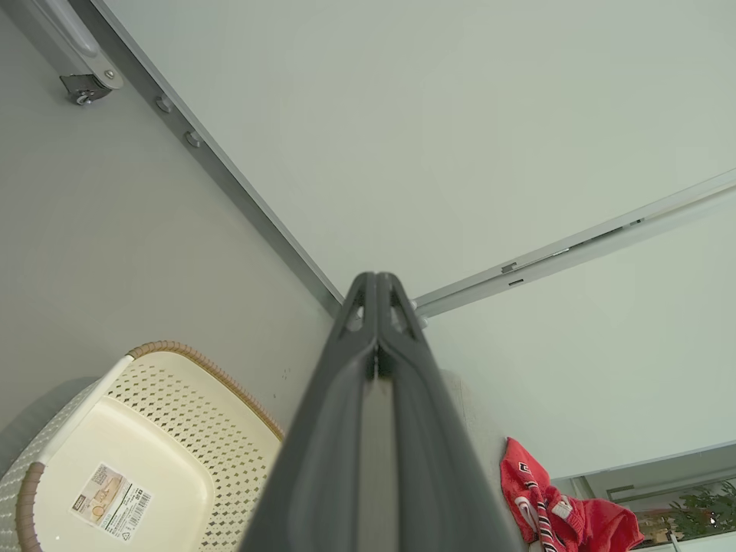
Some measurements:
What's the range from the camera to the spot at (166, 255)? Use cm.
Roughly 64 centimeters.
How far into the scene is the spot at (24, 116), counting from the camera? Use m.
Roughly 0.51 meters from the viewpoint.
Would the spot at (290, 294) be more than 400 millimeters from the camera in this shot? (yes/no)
Yes.
